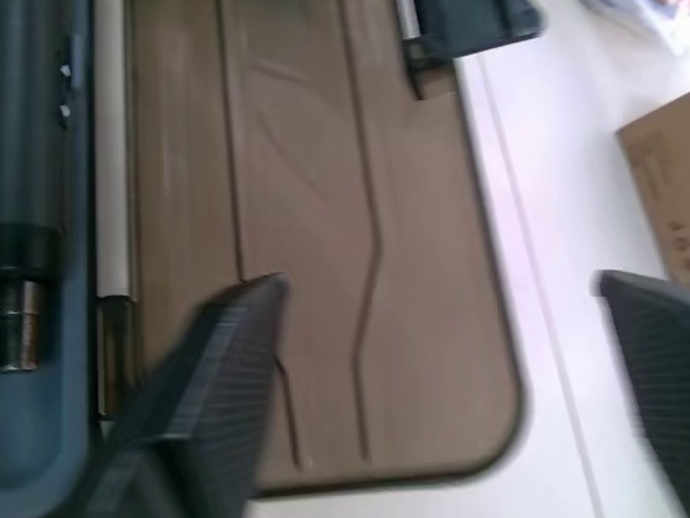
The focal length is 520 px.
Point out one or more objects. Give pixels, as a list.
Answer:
- lid (306, 216)

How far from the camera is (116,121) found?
13.8 centimetres

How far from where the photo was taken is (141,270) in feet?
0.43

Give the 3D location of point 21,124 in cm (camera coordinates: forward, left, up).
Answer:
(12.1, 7.5, 3.1)

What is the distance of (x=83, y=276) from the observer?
124 mm

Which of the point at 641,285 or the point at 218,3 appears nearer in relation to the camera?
the point at 641,285

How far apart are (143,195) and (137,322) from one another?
3.4 cm

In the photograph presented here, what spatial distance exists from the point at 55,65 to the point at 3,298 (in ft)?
0.20

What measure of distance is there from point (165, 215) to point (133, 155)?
19 mm

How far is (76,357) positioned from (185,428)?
7.4 cm

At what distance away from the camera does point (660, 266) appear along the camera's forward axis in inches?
13.97

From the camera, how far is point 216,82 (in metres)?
0.15

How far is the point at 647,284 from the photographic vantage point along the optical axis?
0.08m

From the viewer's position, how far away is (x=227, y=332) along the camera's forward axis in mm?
71

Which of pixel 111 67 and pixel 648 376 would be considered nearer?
pixel 648 376

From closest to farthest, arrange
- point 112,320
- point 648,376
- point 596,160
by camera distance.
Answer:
point 648,376 < point 112,320 < point 596,160

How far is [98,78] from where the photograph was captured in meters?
0.14

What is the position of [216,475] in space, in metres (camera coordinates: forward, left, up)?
(0.063, 0.016, -0.027)
